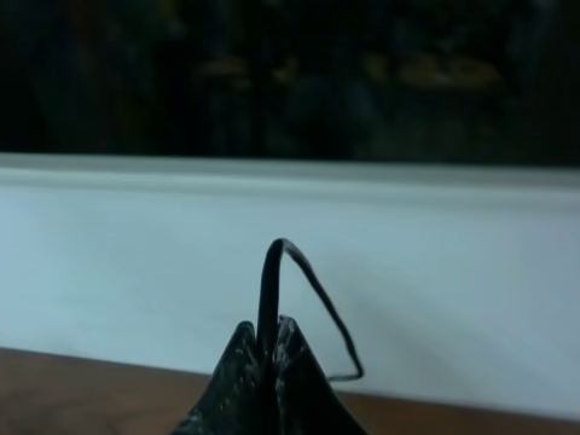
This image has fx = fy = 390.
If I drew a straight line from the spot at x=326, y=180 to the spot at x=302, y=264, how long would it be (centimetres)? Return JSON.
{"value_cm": 12.4}
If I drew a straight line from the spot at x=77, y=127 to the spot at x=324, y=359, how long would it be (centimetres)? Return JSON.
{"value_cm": 51.2}
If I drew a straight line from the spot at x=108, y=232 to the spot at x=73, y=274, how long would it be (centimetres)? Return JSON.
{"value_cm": 11.5}
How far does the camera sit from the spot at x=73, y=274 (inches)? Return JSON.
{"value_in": 22.8}
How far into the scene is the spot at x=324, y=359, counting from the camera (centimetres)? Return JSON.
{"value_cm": 63.3}
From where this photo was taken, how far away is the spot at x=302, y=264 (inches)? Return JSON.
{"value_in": 20.9}
